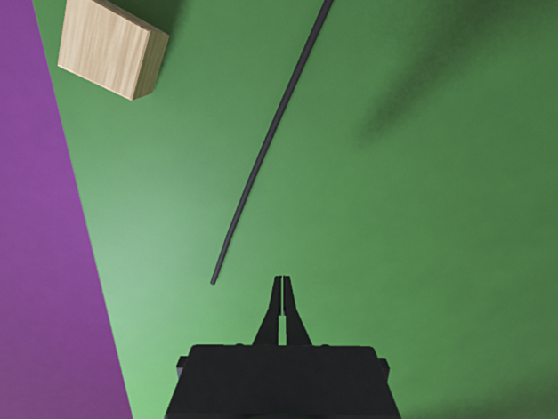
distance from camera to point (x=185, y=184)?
The z-distance from the camera to point (x=185, y=184) is 8.9 inches.
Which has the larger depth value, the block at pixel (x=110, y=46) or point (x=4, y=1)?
Checking the block at pixel (x=110, y=46) against point (x=4, y=1), the farther from the camera turns out to be point (x=4, y=1).
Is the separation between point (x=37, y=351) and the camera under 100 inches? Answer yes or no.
Yes.
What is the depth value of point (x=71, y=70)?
Along the camera's viewing axis, point (x=71, y=70) is 5.8 inches out.
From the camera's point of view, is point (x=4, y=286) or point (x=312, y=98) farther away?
Comparing point (x=4, y=286) and point (x=312, y=98), the more distant object is point (x=4, y=286).
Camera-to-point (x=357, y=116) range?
Looking through the camera, point (x=357, y=116) is about 8.3 inches away.
